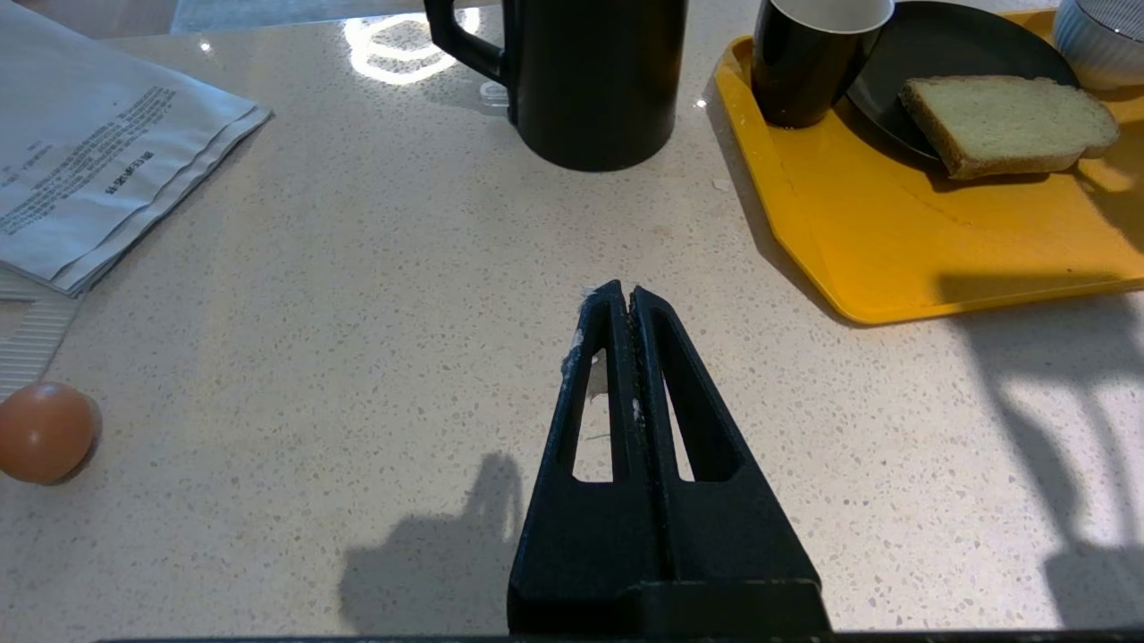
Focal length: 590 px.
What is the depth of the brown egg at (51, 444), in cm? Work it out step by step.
True span ≈ 5.9 cm
Edges: (51, 381), (51, 485)
Span in pixels = 485 - 381 = 104 px
Distance from the camera = focal length · true span / span in pixels = 590 · 5.9 / 104 = 33.5 cm
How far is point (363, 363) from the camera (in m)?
0.378
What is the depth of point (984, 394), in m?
0.372
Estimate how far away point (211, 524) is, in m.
0.329
